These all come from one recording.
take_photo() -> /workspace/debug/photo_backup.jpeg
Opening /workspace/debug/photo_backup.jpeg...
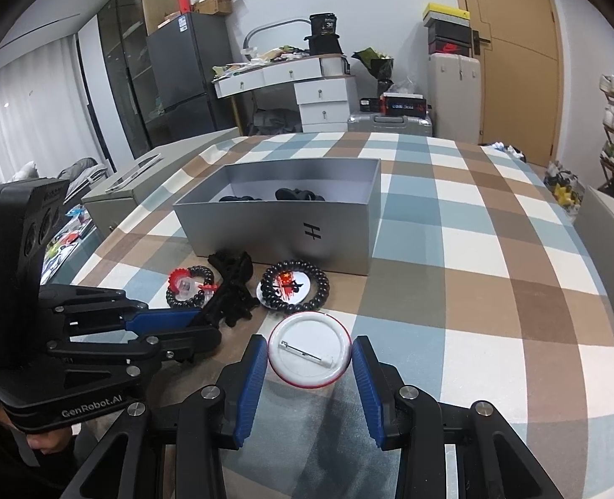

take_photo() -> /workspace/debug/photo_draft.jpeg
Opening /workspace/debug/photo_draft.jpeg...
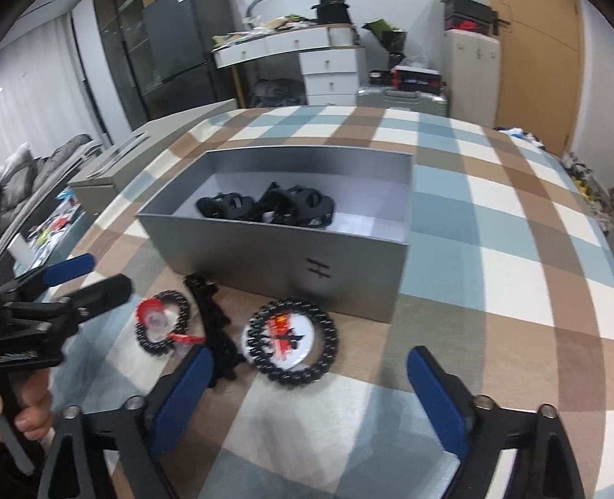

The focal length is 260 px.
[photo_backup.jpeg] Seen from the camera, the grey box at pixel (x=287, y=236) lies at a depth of 0.204 metres.
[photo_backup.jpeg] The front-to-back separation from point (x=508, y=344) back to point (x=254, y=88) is 1.399 metres.
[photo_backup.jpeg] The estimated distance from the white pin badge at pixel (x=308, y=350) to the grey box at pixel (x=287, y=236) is 0.103 metres.
